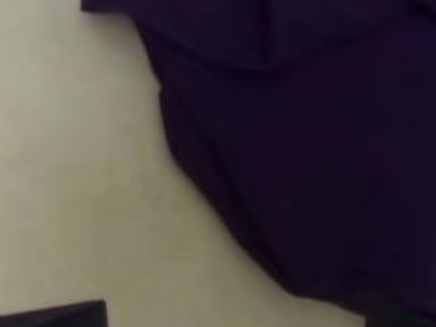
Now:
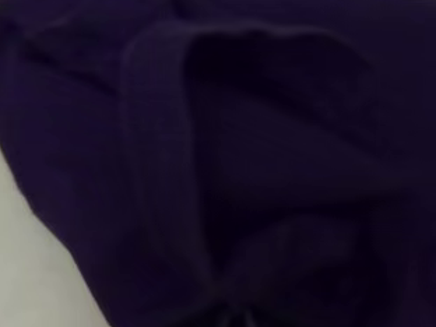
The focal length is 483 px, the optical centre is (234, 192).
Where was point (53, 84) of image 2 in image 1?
out of view
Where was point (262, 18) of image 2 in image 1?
out of view
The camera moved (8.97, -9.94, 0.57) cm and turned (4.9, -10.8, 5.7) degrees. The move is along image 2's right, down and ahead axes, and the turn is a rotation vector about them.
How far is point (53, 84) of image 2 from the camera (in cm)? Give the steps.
Match in image 1: out of view, so can't triangulate
Depth by eye ≈ 19.0 cm
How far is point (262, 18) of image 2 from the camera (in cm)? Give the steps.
Match in image 1: out of view, so can't triangulate
Depth by eye ≈ 21.1 cm
